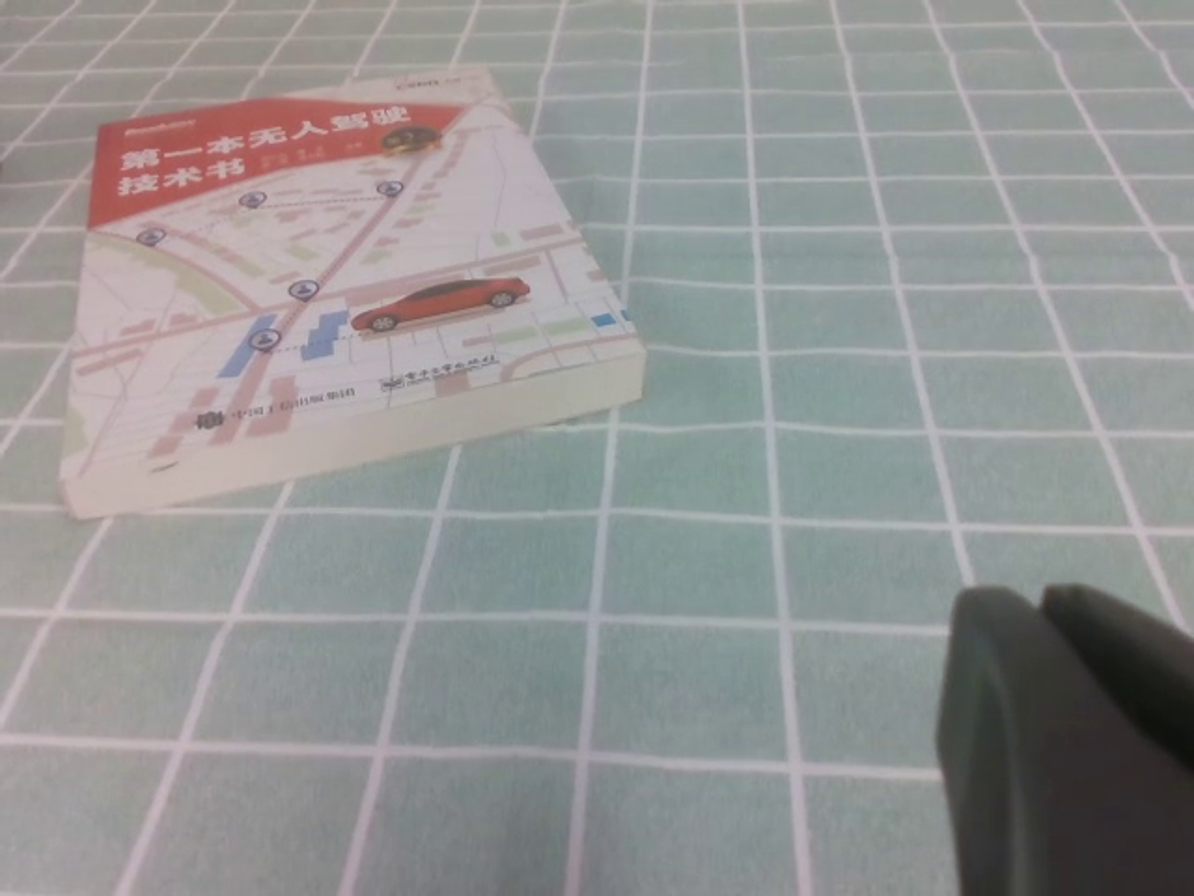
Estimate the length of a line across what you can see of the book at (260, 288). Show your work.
Real size ≈ 17.1 cm
Opposite edges: (76, 328), (572, 222)
Apparent size = √((572 − 76)² + (328 − 222)²) = 507 px
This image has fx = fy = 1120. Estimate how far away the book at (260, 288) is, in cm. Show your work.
Distance = focal length × real size / apparent size = 1120 × 17.1 / 507 = 37.8 cm
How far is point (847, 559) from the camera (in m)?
0.298
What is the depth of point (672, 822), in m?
0.244
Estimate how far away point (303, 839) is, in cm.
24.6
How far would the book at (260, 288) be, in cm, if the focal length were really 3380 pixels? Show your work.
Distance = focal length × real size / apparent size = 3380 × 17.1 / 507 = 114.0 cm
